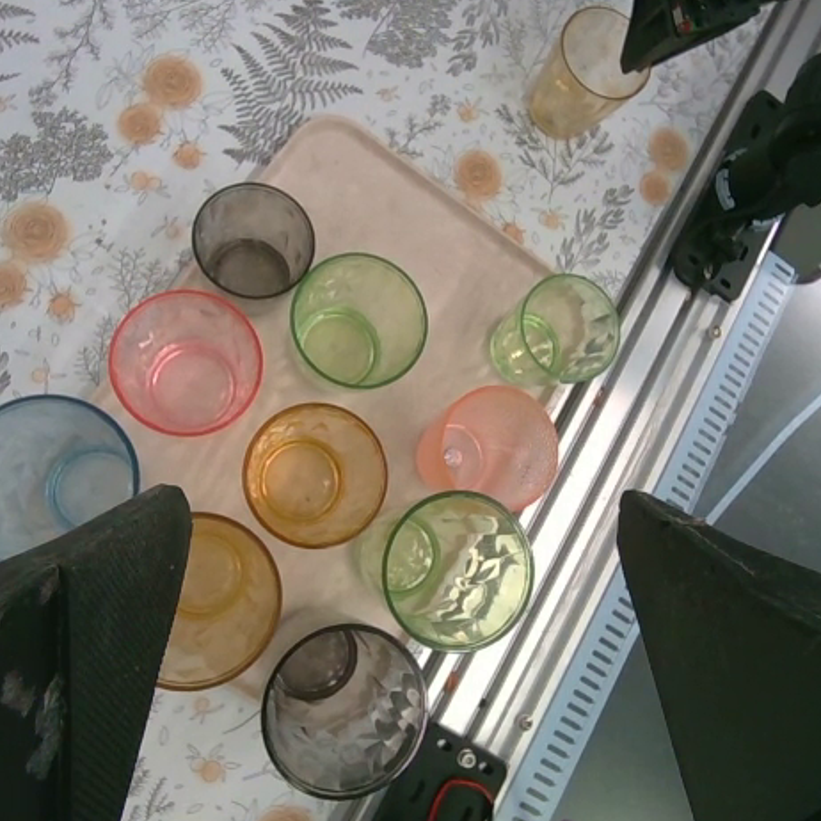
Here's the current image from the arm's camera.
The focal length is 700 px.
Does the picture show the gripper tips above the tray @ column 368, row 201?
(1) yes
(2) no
2
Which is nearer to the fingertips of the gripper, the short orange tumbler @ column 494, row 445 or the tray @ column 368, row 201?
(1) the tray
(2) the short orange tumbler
2
